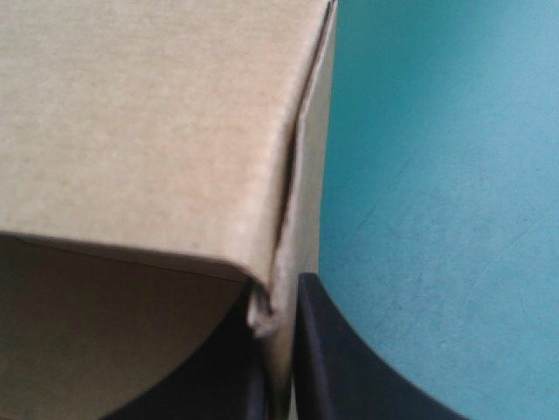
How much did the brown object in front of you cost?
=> I can't tell its cost from what I see.
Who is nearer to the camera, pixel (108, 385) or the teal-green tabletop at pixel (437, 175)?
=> pixel (108, 385)
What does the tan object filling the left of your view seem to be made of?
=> It seems to be made of cardboard.
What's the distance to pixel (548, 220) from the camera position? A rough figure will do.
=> approx. 0.25 meters
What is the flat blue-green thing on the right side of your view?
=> It looks like a flat surface, probably a tabletop.
